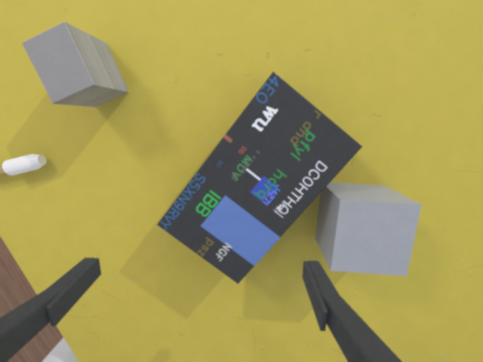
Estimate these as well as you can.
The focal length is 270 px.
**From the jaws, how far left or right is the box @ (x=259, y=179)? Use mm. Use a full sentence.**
I need to move sideways to line up with the box @ (x=259, y=179), and the move is 31 millimetres right.

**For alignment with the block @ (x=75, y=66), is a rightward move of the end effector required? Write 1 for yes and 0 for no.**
0

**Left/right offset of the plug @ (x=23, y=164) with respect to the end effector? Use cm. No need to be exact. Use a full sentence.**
To be in line with the plug @ (x=23, y=164), the fingertips should slide 15 centimetres left.

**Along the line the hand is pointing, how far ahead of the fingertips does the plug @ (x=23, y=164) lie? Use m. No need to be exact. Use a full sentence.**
Measured along the approach axis, the fingertips are short of the plug @ (x=23, y=164) by 0.08 metres.

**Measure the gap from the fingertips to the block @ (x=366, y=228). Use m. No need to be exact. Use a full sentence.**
Right now, the block @ (x=366, y=228) is 0.10 metres from the gripper tips.

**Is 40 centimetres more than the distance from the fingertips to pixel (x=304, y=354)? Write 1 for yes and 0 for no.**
1

